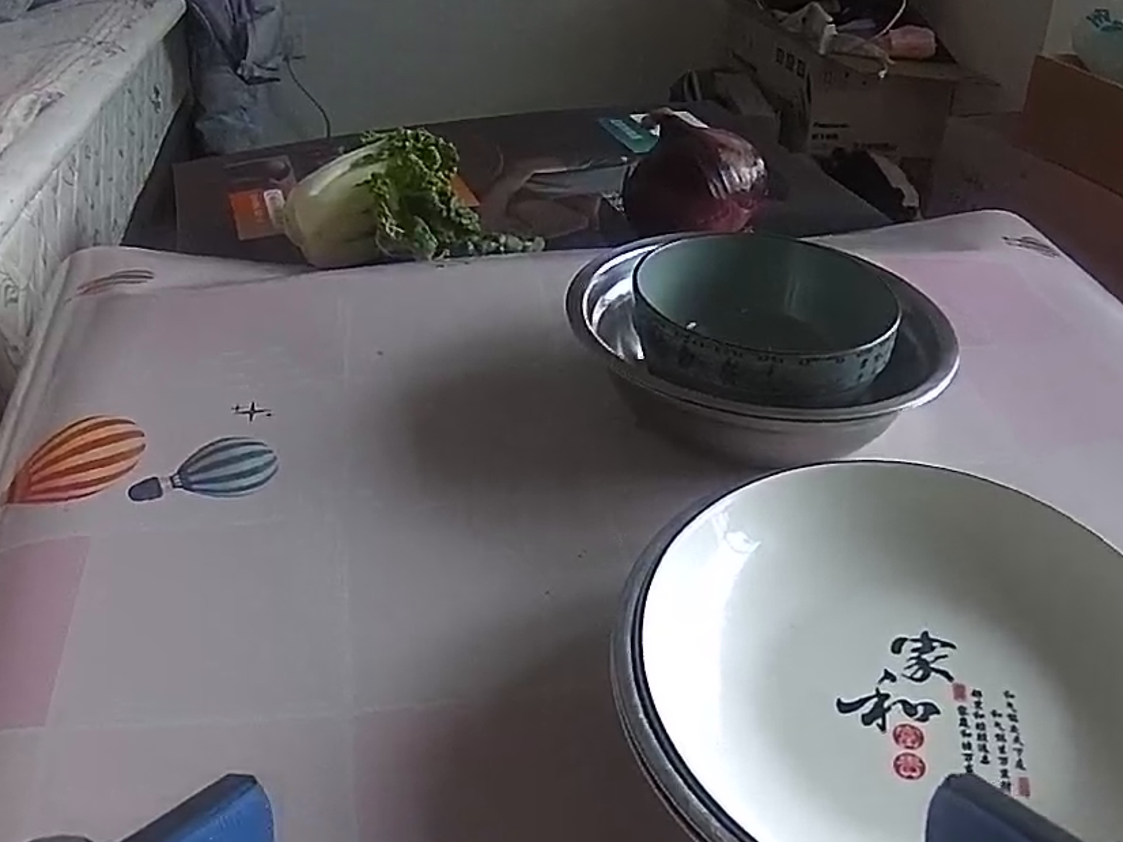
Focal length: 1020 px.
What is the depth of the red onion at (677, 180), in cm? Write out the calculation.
True size ≈ 8.8 cm
Opposite edges: (633, 166), (756, 207)
Size in the image = √((756 − 633)² + (207 − 166)²) = 130 px
Depth = focal length × true size ÷ size in the image = 1020 × 8.8 ÷ 130 = 69.0 cm
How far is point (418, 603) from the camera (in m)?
0.349
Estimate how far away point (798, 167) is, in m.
0.843
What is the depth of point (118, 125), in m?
1.014
